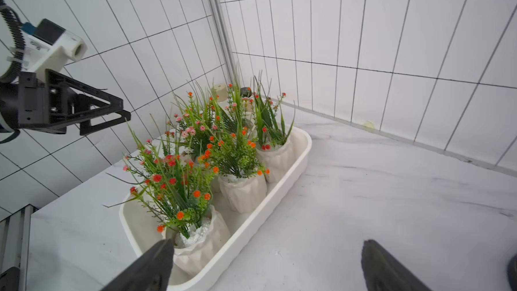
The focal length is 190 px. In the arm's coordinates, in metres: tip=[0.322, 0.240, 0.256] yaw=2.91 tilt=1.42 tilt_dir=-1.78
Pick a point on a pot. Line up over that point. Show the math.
Pot: pixel (244, 192)
Where the gripper would land: below the image
Offset right in the image ~ -0.069 m
Offset up in the image ~ 0.185 m
Image right, in the arm's axes = (cos(yaw), sin(yaw)) = (cos(2.91), sin(2.91)) = (-0.973, 0.230)
Image up, in the arm's axes = (-sin(yaw), cos(yaw)) = (-0.230, -0.973)
Move = offset right * image right + offset up * image up = -0.069 * (-0.973, 0.230) + 0.185 * (-0.230, -0.973) = (0.025, -0.196) m
New position = tip + move = (0.322, 0.240) + (0.025, -0.196) = (0.347, 0.044) m
Length of the move = sqrt(0.025**2 + (-0.196)**2) = 0.198 m
Lined up before the move (within 0.02 m)? 0.198 >= 0.02, so no
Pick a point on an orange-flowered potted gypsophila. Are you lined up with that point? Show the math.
Orange-flowered potted gypsophila: pixel (173, 179)
Where the gripper would land: below the image
Offset right in the image ~ -0.140 m
Offset up in the image ~ 0.135 m
Image right, in the arm's axes = (cos(yaw), sin(yaw)) = (cos(2.91), sin(2.91)) = (-0.973, 0.230)
Image up, in the arm's axes = (-sin(yaw), cos(yaw)) = (-0.230, -0.973)
Move = offset right * image right + offset up * image up = -0.140 * (-0.973, 0.230) + 0.135 * (-0.230, -0.973) = (0.105, -0.164) m
New position = tip + move = (0.322, 0.240) + (0.105, -0.164) = (0.427, 0.076) m
Length of the move = sqrt(0.105**2 + (-0.164)**2) = 0.195 m
Lined up (within 0.02 m)? 0.195 >= 0.02, so no
